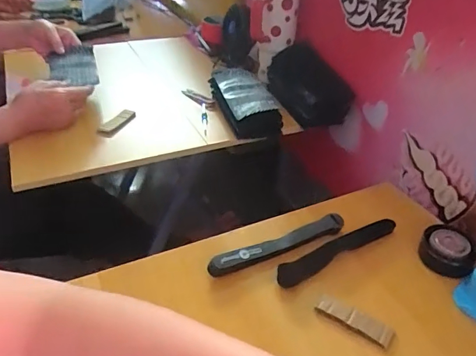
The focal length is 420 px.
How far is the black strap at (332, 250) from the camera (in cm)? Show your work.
Edge pixels: (276, 280), (395, 224)
True size ~ 17.1 cm
Apparent size = sqrt((395 - 276)**2 + (280 - 224)**2) = 132 px
Distance = focal length * true size / apparent size = 420 * 17.1 / 132 = 54.4 cm
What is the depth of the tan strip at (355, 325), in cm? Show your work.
Edge pixels: (320, 301), (392, 340)
True size ~ 9.1 cm
Apparent size = sqrt((392 - 320)**2 + (340 - 301)**2) = 82 px
Distance = focal length * true size / apparent size = 420 * 9.1 / 82 = 46.6 cm
